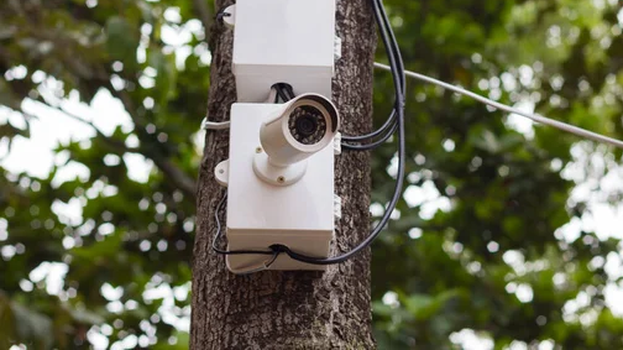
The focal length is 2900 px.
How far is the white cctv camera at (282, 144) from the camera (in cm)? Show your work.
Edges: (327, 99), (259, 178)
Actual size ~ 14.3 cm
Apparent size = sqrt((327 - 259)**2 + (178 - 99)**2) = 104 px
Depth = focal length * actual size / apparent size = 2900 * 14.3 / 104 = 398.8 cm
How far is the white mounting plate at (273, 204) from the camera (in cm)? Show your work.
Edges: (280, 104), (280, 269)
Actual size ~ 22.8 cm
Apparent size = 269 - 104 = 165 px
Depth = focal length * actual size / apparent size = 2900 * 22.8 / 165 = 400.7 cm
